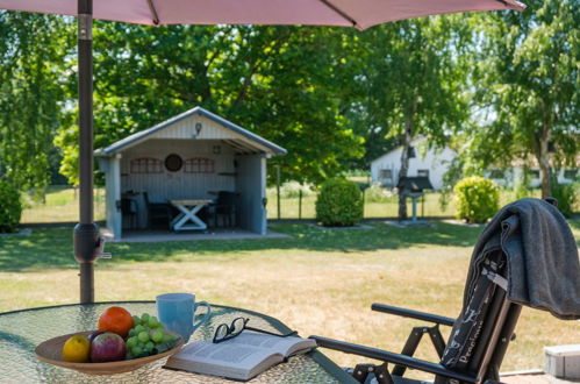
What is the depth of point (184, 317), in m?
2.516
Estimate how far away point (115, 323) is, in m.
2.232
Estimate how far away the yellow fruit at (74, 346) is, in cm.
209.8
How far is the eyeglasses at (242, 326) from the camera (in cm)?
262.8
